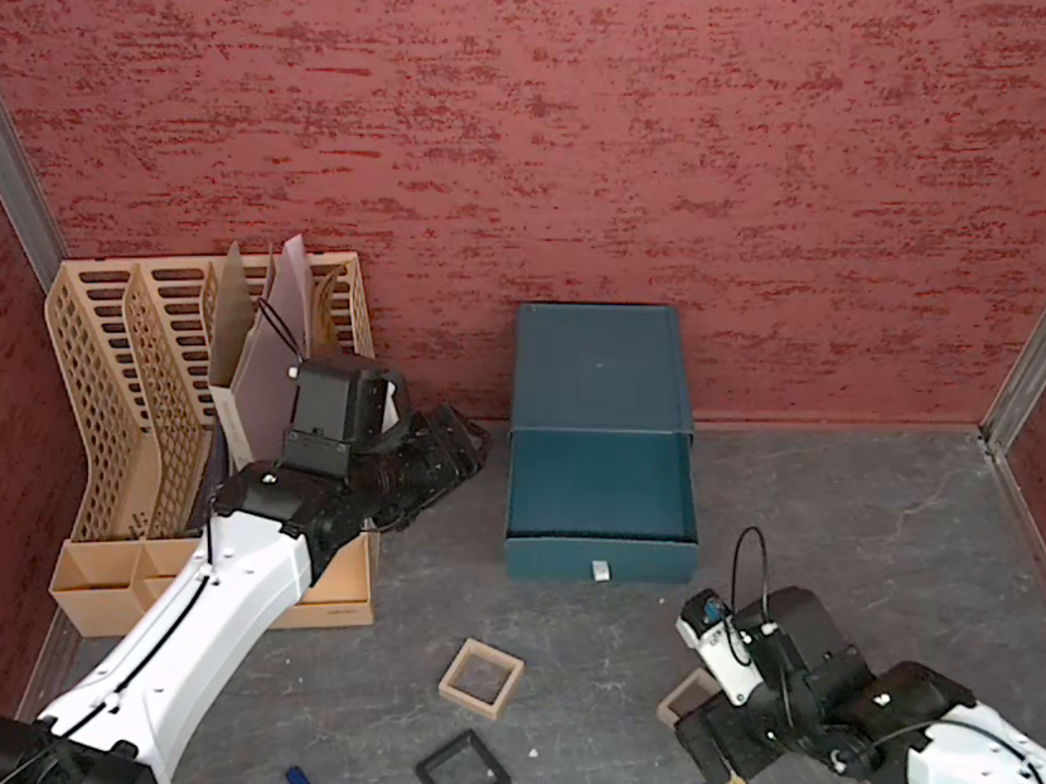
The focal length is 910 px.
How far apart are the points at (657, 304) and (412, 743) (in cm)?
58.2
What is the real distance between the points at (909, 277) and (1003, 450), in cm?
34.2
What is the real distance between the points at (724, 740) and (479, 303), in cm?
61.6
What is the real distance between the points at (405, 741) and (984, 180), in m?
0.87
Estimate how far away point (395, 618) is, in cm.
104.4
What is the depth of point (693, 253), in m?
1.06
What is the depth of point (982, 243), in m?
1.05
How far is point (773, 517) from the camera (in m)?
1.15
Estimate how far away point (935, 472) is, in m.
1.19
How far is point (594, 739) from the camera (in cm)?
95.4
